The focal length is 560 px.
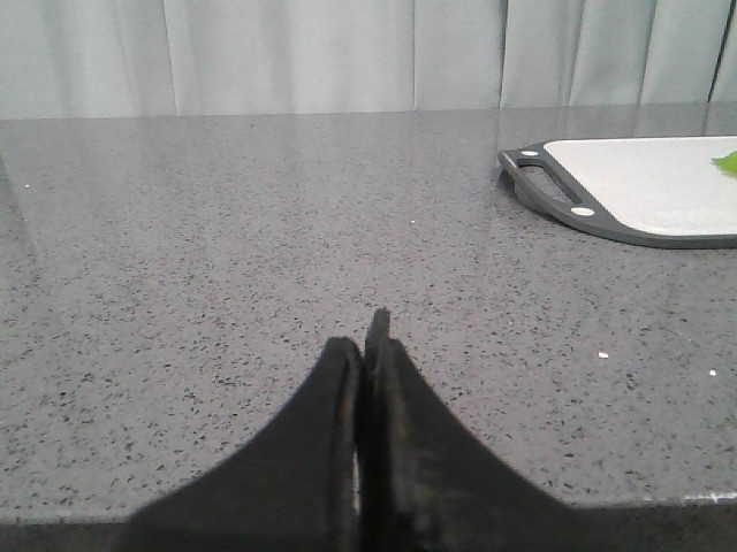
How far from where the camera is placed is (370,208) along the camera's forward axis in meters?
0.431

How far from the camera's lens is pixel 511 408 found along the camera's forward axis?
0.734 feet

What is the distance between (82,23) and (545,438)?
0.731 metres

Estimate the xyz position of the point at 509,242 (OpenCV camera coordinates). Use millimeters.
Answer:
(91, -5, 367)

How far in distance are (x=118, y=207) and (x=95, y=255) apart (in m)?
0.092

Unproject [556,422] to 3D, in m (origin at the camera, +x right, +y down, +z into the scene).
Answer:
(0.071, 0.065, 0.216)

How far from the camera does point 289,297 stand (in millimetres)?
310

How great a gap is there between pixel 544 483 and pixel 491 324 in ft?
0.320

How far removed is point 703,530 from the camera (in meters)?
0.183

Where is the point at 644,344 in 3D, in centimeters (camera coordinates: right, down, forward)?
(12.6, 4.3, 26.1)

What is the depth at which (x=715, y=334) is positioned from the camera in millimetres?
267

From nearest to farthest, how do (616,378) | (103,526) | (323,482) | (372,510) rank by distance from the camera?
(323,482)
(372,510)
(103,526)
(616,378)

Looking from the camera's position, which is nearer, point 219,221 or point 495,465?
point 495,465

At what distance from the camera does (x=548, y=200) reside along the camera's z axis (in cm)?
40.3

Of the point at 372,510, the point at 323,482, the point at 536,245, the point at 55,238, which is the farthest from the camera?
the point at 55,238

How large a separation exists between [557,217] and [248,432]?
0.265 meters

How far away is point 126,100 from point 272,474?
2.531 ft

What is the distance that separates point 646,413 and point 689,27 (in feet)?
2.208

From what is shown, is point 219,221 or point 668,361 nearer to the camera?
point 668,361

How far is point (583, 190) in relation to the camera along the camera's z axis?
432 millimetres

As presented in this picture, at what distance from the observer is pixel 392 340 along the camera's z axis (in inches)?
4.69

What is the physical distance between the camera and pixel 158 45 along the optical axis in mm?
713

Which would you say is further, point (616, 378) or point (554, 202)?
point (554, 202)
